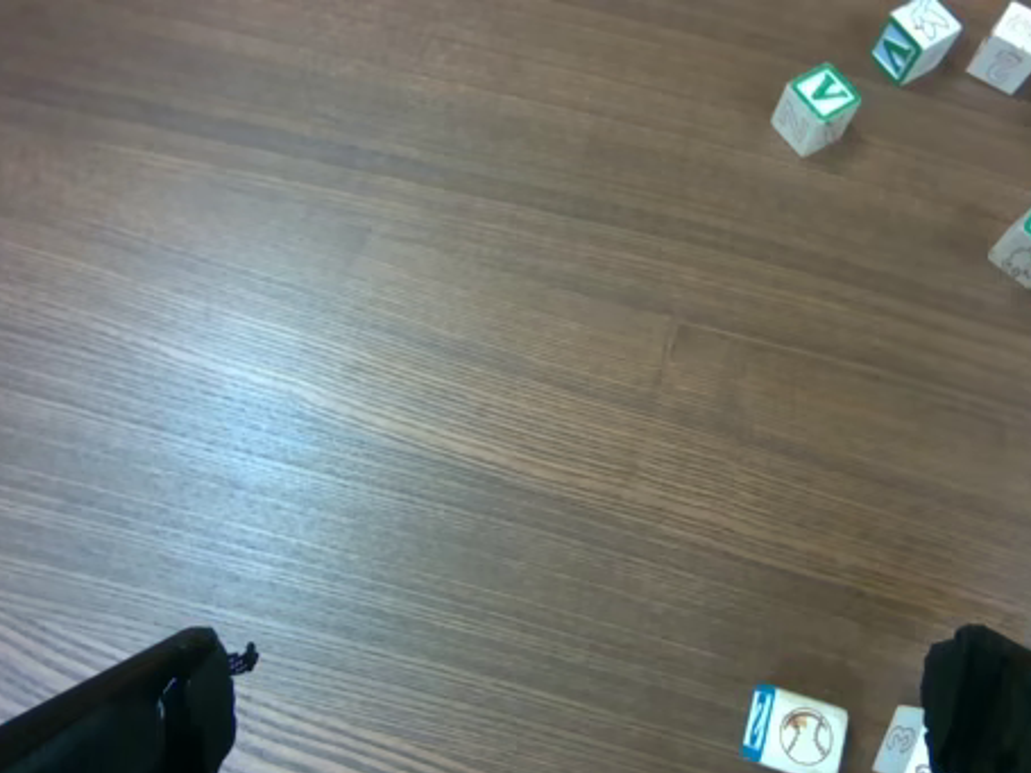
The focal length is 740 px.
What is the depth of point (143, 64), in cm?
39.8
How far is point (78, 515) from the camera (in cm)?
32.1
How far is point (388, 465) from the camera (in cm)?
33.7
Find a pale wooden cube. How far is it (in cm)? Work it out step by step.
Pixel: (794, 740)
Edge pixels: (747, 720), (843, 749)
Span in pixels = sqrt((843 - 747)**2 + (749 - 720)**2) = 100 px
Actual span ~ 3.7 cm
Depth = focal length * actual span / span in pixels = 740 * 3.7 / 100 = 27.4 cm
